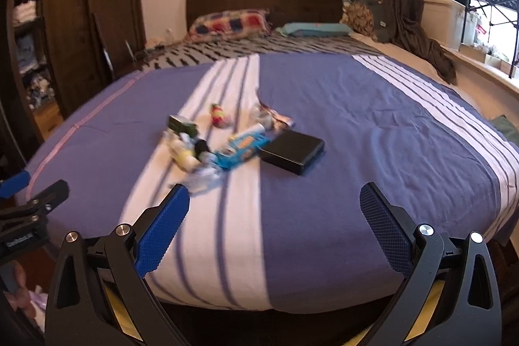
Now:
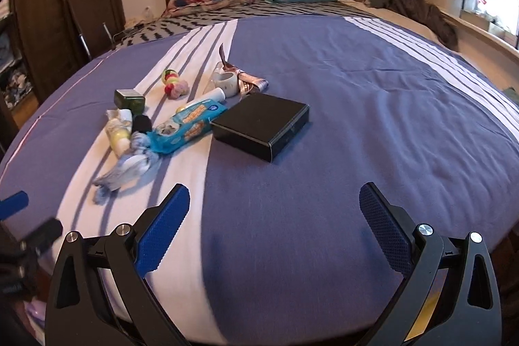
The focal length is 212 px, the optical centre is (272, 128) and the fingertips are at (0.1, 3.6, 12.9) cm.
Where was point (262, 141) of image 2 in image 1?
[296, 161]
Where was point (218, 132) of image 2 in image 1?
[264, 155]
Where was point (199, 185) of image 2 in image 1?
[255, 188]
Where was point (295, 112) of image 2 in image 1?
[315, 144]
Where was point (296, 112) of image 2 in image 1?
[316, 145]
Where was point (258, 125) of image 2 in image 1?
[291, 152]
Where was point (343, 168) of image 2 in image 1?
[345, 181]
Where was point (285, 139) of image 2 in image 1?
[310, 161]
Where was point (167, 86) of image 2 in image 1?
[214, 117]
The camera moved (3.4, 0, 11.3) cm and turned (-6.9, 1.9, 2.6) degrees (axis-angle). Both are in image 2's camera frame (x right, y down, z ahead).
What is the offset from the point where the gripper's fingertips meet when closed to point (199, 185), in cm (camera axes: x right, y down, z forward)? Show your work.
In image 1: (255, 188)
Lens distortion: too large to triangulate
Depth by eye ≈ 16.7 cm
Right of the camera ≈ -6.2 cm
Down from the camera ≈ 4.8 cm
From the fingertips = (right, down, depth) - fingertips = (-6.2, 4.8, 16.7) - (0.1, 3.6, 12.9) = (-6.3, 1.2, 3.8) cm
Between the fingers? no
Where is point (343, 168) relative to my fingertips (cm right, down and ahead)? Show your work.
In image 1: (345, 181)
Lens distortion: too large to triangulate
Depth by eye ≈ 16.9 cm
Right of the camera ≈ 5.9 cm
Down from the camera ≈ 3.4 cm
From the fingertips = (right, down, depth) - fingertips = (5.9, 3.4, 16.9) - (0.1, 3.6, 12.9) = (5.8, -0.2, 4.0) cm
Between the fingers? no
